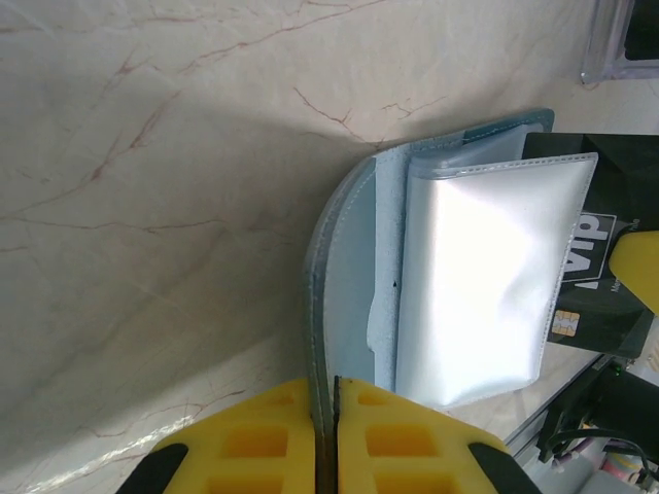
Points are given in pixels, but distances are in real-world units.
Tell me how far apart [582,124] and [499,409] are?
177 millimetres

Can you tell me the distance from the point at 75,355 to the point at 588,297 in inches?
6.67

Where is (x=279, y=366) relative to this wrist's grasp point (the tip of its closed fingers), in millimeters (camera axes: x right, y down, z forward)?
(-13, -1, 23)

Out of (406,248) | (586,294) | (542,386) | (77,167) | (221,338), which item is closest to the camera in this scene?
(77,167)

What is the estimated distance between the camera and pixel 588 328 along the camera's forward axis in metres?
0.160

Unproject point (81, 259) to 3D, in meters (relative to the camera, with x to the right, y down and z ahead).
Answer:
(-0.044, 0.002, 0.073)

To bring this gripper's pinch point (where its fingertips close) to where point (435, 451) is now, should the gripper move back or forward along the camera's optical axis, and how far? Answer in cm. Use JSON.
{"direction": "back", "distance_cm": 3.0}

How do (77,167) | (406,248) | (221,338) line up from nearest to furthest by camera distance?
(77,167) → (221,338) → (406,248)

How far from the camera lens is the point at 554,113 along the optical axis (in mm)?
163

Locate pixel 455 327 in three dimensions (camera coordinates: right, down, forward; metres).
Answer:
(0.044, 0.026, 0.133)

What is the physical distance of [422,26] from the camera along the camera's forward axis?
0.105 m

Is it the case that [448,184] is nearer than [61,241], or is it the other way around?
[61,241]

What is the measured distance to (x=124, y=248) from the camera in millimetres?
77

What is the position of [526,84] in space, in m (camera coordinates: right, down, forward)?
(0.073, -0.059, 0.145)

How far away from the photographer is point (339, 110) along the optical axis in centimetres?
9.7

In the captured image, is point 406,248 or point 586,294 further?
point 586,294

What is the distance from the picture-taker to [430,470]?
0.056 metres

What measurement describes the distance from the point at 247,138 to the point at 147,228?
28 mm

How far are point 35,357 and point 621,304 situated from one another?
0.183 m

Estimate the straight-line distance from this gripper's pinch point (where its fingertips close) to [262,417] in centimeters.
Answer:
2.5

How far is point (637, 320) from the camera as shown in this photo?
5.92 inches

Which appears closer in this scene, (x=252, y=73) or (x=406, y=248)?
(x=252, y=73)

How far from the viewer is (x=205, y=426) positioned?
0.067 metres

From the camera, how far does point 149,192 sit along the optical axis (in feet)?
0.252

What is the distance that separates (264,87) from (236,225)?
0.030 meters

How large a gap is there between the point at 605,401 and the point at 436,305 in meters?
0.365

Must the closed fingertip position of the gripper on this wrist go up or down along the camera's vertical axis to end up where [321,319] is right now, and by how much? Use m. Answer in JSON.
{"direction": "up", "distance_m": 0.021}
